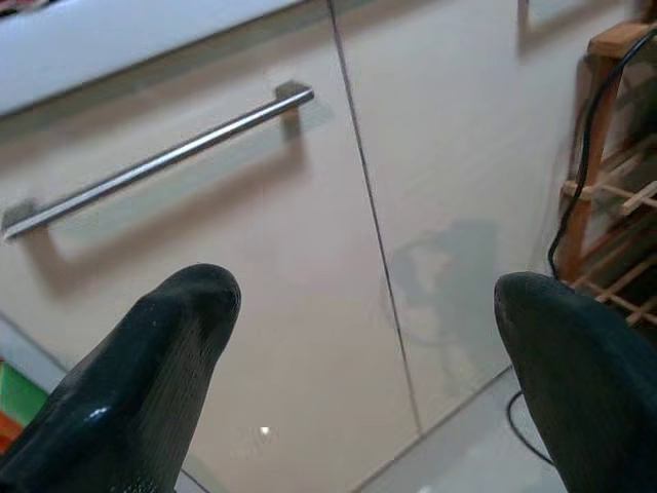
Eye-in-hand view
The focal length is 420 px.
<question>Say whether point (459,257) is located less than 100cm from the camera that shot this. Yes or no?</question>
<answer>yes</answer>
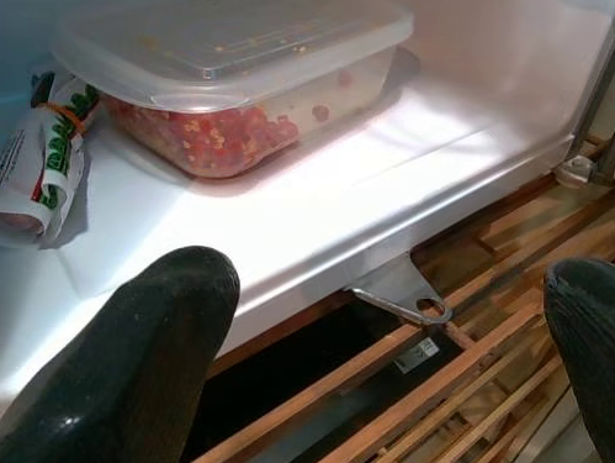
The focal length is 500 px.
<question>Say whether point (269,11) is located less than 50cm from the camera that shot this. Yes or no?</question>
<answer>yes</answer>
